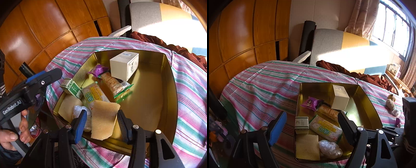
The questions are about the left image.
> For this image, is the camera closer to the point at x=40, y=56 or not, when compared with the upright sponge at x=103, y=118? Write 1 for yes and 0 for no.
0
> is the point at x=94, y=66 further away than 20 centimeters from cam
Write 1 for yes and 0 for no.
1
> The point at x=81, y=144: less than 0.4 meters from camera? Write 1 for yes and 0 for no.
1
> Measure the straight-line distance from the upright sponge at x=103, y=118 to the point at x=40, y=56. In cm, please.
86.0 centimeters
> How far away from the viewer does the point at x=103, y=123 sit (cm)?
12.0 centimeters
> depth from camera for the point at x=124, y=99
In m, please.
0.197 meters
